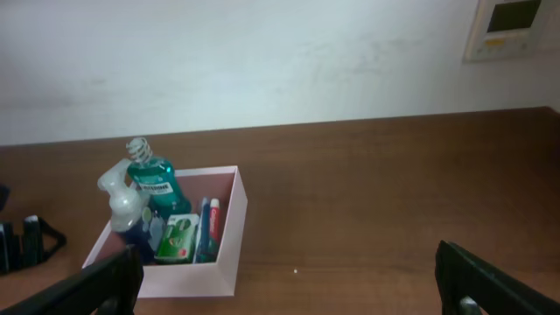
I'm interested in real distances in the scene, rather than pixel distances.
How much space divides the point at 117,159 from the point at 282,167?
44.1 centimetres

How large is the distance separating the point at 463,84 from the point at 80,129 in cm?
102.4

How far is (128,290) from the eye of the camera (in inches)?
3.32

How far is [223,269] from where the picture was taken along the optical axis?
379 mm

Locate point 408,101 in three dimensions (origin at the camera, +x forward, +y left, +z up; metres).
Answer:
(0.687, -0.317, 0.134)

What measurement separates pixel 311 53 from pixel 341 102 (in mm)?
145

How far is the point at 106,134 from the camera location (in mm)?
829

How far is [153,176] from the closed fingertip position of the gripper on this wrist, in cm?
42.7

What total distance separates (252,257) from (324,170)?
0.24m

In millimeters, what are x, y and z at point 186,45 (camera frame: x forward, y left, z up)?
(644, 206, 252)

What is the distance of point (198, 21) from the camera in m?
0.61

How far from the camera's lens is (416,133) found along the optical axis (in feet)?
2.15

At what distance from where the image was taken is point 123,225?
42.0 cm

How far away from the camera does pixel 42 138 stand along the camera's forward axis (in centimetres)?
85.9

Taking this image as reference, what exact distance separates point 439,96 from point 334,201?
387 mm

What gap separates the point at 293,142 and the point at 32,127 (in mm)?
780

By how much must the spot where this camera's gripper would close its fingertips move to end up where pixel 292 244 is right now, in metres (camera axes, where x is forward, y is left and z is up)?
(0.377, -0.026, -0.112)

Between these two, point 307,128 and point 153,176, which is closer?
point 153,176

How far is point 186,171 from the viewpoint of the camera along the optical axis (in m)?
0.52

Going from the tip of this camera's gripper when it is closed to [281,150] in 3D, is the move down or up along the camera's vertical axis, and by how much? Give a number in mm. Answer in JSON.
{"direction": "up", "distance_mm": 48}

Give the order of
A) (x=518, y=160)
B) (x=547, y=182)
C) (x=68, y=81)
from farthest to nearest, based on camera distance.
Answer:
(x=68, y=81) > (x=518, y=160) > (x=547, y=182)

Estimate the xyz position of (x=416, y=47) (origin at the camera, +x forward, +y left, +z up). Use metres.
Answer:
(0.607, -0.298, 0.234)

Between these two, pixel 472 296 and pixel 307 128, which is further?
pixel 307 128

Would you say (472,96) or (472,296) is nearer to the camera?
(472,296)

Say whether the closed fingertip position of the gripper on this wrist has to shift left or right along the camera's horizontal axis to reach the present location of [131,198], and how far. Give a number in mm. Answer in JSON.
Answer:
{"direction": "left", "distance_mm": 220}

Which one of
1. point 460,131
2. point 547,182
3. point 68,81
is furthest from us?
point 68,81

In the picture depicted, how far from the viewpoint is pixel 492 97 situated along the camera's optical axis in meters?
0.66
